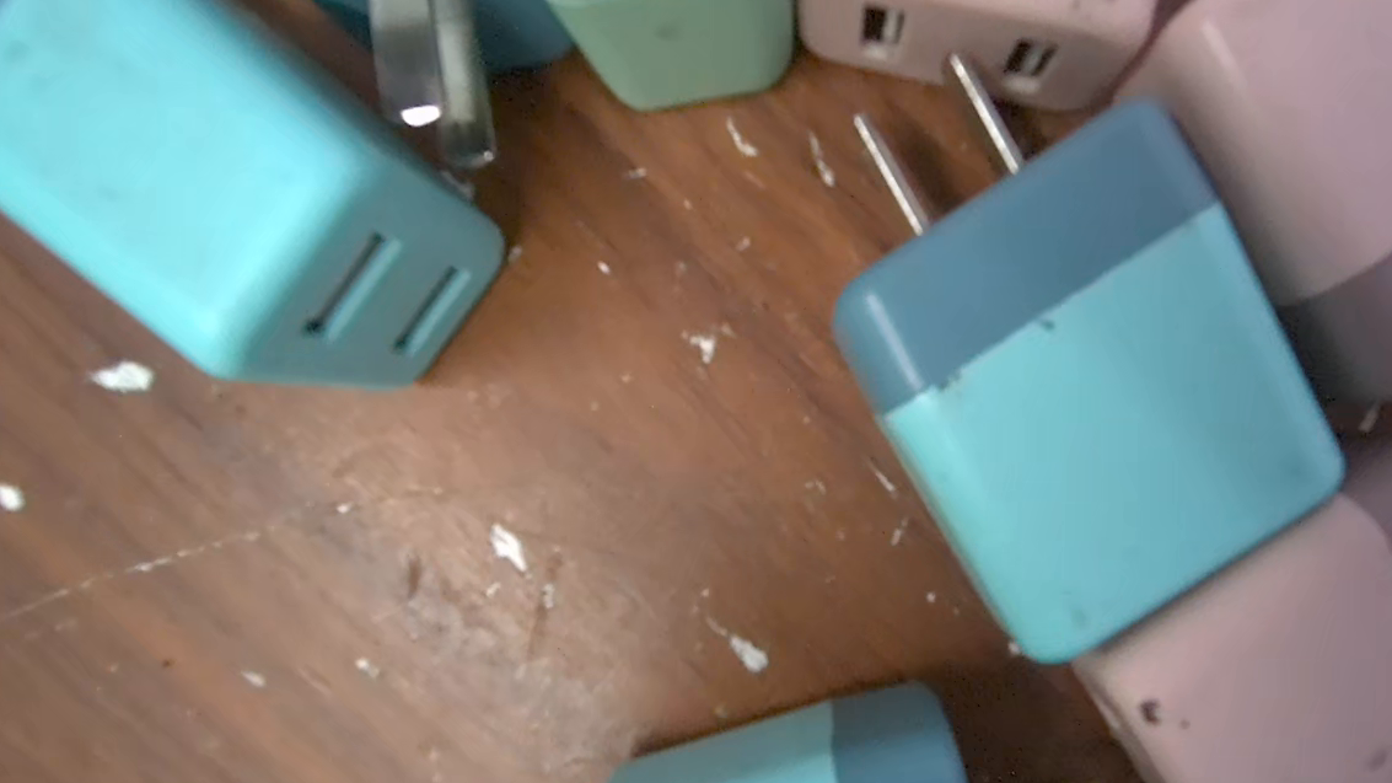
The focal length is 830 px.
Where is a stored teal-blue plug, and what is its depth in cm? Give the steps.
Position in the image: (79, 80)
Endpoints: (65, 261), (253, 21)
Apparent size = √((253 − 65)² + (261 − 21)²) = 305 px
Real size ≈ 2.9 cm
Distance from the camera = focal length × real size / apparent size = 830 × 2.9 / 305 = 7.9 cm
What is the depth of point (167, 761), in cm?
12.1
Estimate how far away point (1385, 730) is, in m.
0.094
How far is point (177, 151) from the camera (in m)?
0.081
